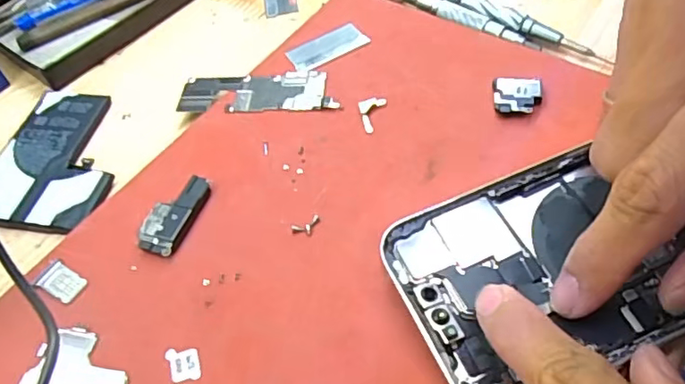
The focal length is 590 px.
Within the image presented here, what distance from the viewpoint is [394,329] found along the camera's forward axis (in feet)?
0.64

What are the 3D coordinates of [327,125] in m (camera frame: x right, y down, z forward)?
(-0.006, -0.029, 0.254)

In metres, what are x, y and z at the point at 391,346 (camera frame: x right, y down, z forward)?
(0.016, 0.050, 0.191)

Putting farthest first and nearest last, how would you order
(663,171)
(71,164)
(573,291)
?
1. (71,164)
2. (573,291)
3. (663,171)

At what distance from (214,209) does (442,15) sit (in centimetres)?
15.2

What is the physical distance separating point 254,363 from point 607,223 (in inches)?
4.60

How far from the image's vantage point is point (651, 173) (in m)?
0.15

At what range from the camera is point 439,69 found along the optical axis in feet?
0.89

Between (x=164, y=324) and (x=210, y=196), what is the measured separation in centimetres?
5.6

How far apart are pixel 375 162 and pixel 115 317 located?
0.11m

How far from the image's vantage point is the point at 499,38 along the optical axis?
0.917 ft

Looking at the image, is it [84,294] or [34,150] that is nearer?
[84,294]

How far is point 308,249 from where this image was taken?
217 millimetres

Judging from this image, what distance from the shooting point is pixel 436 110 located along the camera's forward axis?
25.5cm

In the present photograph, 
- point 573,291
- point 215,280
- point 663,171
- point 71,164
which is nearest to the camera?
point 663,171

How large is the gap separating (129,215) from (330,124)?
91 mm

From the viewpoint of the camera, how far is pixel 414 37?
0.933ft

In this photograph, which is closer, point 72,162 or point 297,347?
point 297,347

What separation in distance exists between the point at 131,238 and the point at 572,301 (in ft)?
0.52

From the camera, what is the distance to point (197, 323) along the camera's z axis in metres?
0.20

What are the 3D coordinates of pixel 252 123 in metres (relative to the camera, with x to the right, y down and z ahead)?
(-0.040, -0.030, 0.260)

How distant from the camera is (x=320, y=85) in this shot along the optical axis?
0.27m
